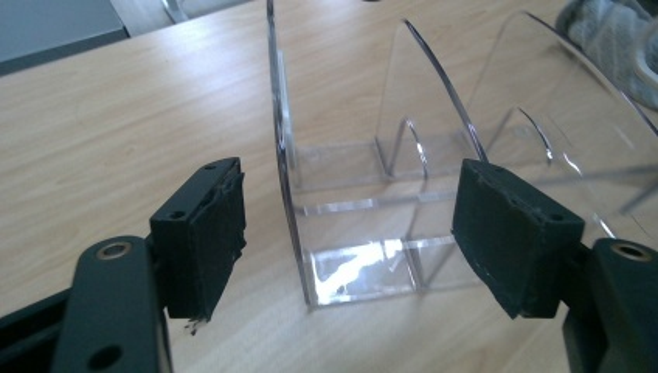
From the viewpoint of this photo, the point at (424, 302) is 0.23 m away.
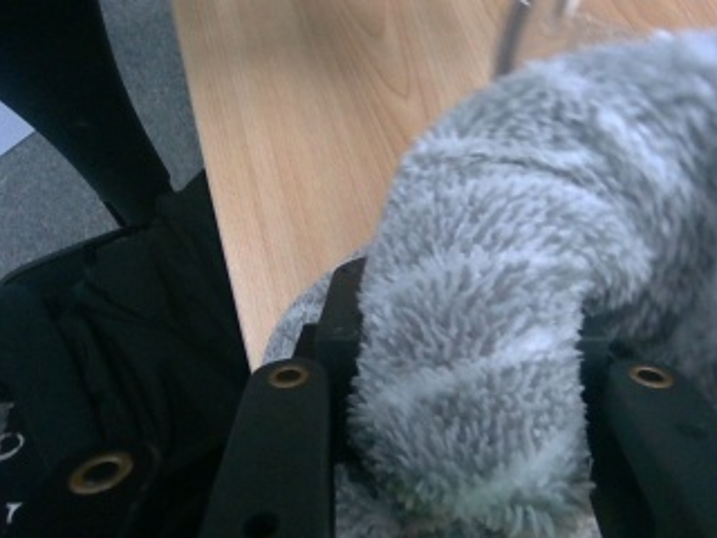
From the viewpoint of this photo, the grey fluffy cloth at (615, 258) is 0.07 m away.
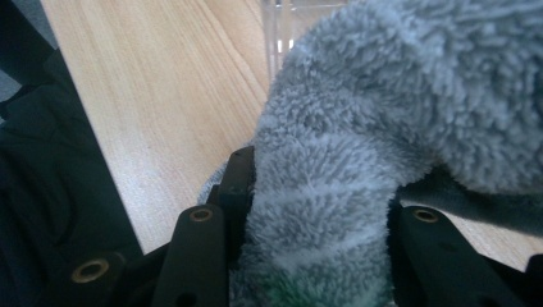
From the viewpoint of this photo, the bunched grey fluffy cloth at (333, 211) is 0.07 m away.
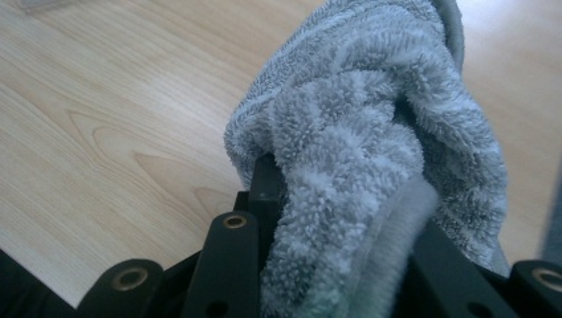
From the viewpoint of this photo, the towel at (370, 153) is 0.07 m away.
